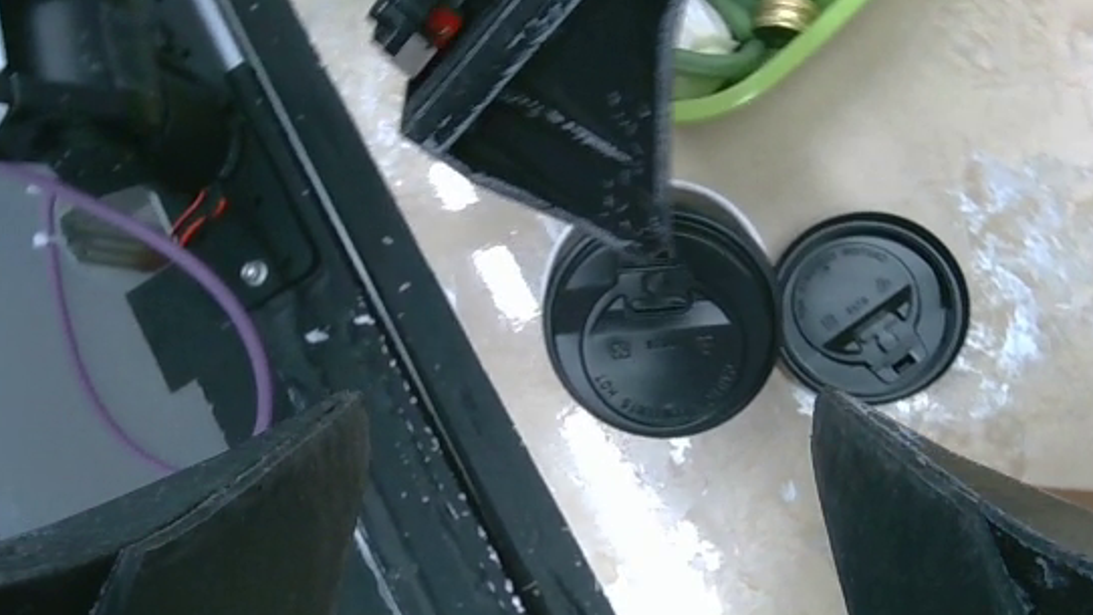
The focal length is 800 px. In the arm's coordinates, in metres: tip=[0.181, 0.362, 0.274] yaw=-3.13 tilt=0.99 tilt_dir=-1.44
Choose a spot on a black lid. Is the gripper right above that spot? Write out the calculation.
Black lid: at (662, 349)
Where the gripper would land: (665, 400)
Gap right in the picture: about -0.001 m
Gap up in the picture: about 0.019 m
Picture right, in the arm's axes = (cos(yaw), sin(yaw)) = (cos(-3.13), sin(-3.13)) = (-1.000, -0.012)
Picture up, in the arm's axes = (-sin(yaw), cos(yaw)) = (0.012, -1.000)
Move = gap right * picture right + gap up * picture up = -0.001 * (-1.000, -0.012) + 0.019 * (0.012, -1.000) = (0.001, -0.019) m
New position = tip + move = (0.181, 0.362) + (0.001, -0.019) = (0.182, 0.343) m
Length of the move = sqrt(0.001^2 + (-0.019)^2) = 0.019 m
Lined up (within 0.02 m)? 0.019 < 0.02, so yes
